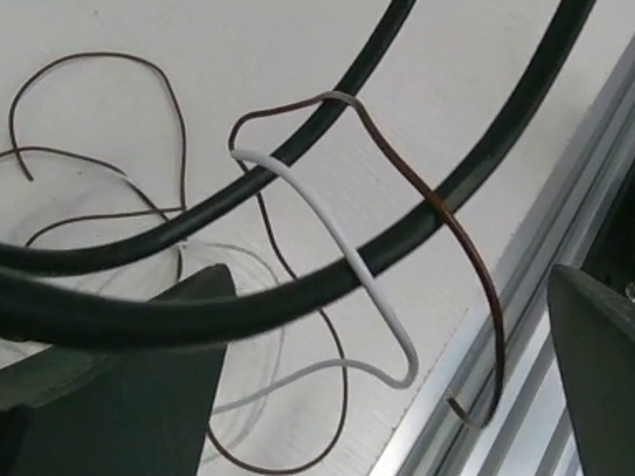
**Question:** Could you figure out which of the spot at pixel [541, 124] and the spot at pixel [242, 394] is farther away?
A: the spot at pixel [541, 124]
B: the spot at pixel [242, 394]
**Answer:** A: the spot at pixel [541, 124]

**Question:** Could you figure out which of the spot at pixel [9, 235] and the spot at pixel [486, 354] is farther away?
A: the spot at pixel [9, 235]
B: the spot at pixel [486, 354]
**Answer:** B: the spot at pixel [486, 354]

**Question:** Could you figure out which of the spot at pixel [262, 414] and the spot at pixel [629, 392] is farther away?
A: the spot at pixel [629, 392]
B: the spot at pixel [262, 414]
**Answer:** B: the spot at pixel [262, 414]

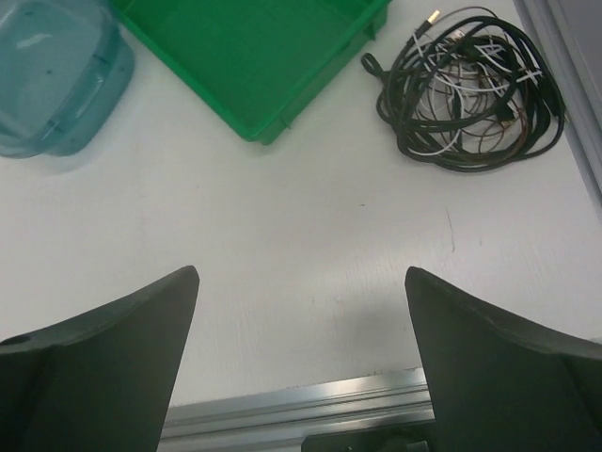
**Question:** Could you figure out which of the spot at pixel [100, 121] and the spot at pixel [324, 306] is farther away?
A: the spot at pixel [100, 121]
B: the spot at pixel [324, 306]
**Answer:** A: the spot at pixel [100, 121]

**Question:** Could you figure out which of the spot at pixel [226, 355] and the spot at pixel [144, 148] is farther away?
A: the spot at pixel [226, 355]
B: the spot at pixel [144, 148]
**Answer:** B: the spot at pixel [144, 148]

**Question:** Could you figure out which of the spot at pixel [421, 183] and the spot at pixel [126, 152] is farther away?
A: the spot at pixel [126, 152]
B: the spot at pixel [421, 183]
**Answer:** A: the spot at pixel [126, 152]

